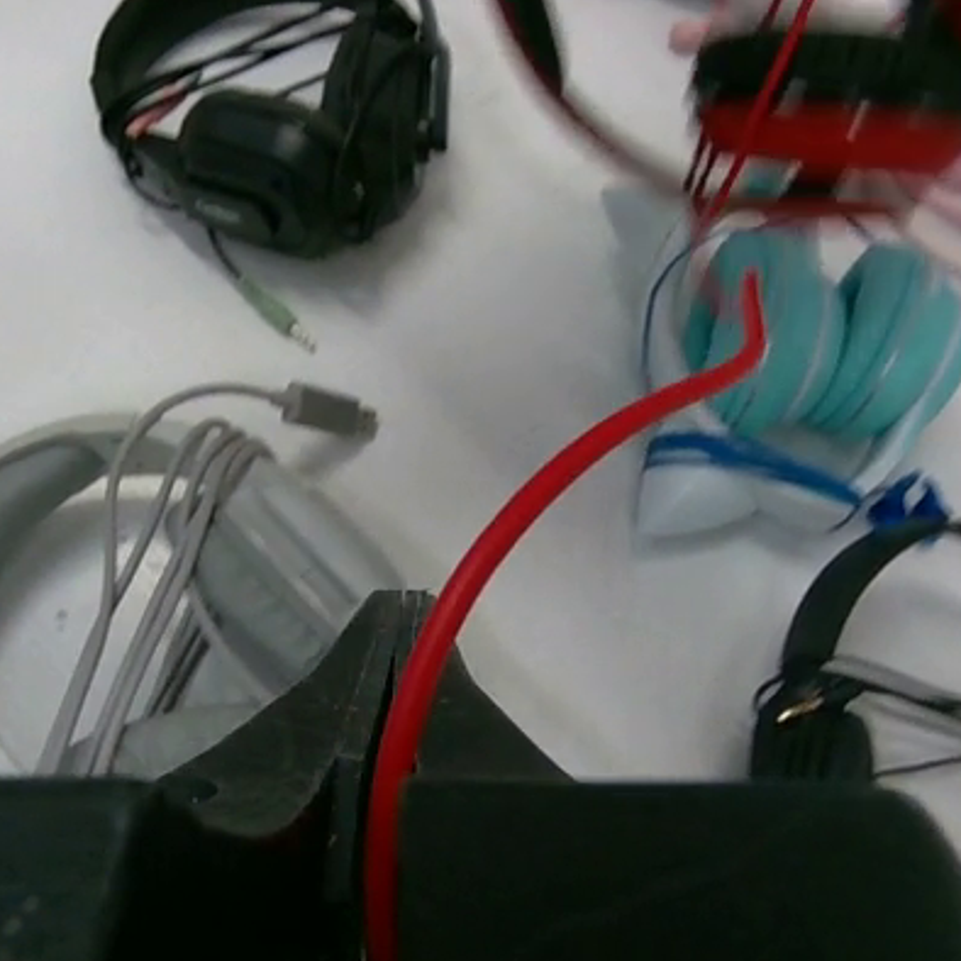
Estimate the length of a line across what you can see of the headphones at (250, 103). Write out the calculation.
Physical span ≈ 16.1 cm
Edges: (104, 129), (447, 69)
Span in pixels = √((447 − 104)² + (129 − 69)²) = 348 px
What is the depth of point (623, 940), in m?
0.030
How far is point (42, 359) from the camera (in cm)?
42.8
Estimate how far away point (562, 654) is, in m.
0.393
